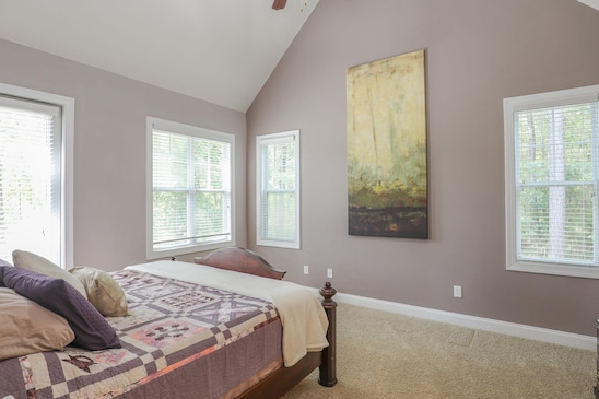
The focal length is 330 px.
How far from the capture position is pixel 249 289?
2157 millimetres

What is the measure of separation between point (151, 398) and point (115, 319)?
60 centimetres

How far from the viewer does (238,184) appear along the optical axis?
4976mm

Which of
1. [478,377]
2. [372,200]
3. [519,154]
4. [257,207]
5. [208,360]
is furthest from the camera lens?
[257,207]

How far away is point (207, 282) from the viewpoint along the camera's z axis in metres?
2.34

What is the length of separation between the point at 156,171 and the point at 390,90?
2.93 m

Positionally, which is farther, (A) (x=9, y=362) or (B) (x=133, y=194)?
(B) (x=133, y=194)

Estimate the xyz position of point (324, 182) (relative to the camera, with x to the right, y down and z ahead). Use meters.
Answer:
(0.32, -0.24, 4.36)

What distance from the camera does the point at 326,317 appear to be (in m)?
2.28

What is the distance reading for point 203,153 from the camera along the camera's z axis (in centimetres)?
448

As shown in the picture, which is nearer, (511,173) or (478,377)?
(478,377)

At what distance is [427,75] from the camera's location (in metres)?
3.61

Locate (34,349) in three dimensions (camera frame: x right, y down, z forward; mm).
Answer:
(-997, 562, 1196)

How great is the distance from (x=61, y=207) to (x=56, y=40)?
1.52m

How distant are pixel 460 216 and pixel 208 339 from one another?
9.53 ft

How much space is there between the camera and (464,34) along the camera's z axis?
11.2 ft

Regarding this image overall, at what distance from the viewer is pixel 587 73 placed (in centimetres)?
291

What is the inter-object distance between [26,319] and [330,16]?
4.40 meters

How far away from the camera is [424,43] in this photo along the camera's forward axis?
3618 millimetres

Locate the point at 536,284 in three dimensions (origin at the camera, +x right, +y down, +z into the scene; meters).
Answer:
(2.17, 0.78, 3.16)

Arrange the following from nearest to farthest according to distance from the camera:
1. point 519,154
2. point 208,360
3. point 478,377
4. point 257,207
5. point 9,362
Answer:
point 9,362 → point 208,360 → point 478,377 → point 519,154 → point 257,207

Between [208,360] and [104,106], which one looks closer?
[208,360]

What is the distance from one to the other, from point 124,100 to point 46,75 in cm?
73
